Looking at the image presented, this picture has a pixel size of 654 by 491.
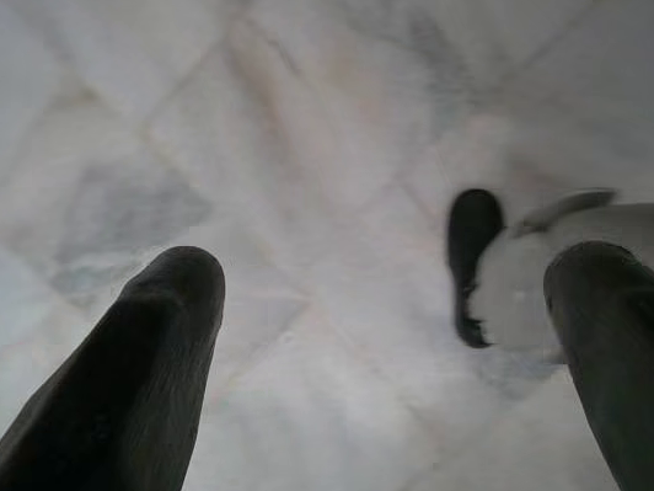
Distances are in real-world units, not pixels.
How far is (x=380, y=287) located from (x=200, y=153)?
277 mm

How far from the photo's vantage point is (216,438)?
67.2 cm

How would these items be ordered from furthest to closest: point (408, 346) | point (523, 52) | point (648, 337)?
point (408, 346) > point (523, 52) > point (648, 337)

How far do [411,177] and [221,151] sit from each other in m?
0.234

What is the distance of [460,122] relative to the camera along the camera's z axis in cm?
57.8

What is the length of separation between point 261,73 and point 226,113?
0.211ft

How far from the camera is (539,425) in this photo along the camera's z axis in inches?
24.08

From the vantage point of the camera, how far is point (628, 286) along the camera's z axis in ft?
0.259

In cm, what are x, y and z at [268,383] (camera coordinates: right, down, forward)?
(-7.6, 18.0, 65.5)

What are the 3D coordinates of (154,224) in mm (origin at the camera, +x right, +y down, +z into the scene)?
(-221, -27, 648)

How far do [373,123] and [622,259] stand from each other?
525 mm

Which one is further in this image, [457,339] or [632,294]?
[457,339]

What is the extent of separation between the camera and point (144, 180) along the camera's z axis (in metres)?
0.641

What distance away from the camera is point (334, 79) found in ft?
1.939

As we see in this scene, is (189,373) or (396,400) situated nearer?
(189,373)

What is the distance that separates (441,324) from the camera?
61.3 centimetres

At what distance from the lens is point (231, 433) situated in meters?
0.669

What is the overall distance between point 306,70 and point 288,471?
0.514 meters

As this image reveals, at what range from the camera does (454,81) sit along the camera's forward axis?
0.572 metres

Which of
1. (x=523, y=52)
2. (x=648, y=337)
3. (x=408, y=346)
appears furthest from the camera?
(x=408, y=346)

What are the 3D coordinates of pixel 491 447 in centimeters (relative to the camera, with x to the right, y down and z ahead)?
(20.8, 25.7, 62.4)

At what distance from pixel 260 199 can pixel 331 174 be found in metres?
0.095

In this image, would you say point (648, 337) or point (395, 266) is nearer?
point (648, 337)
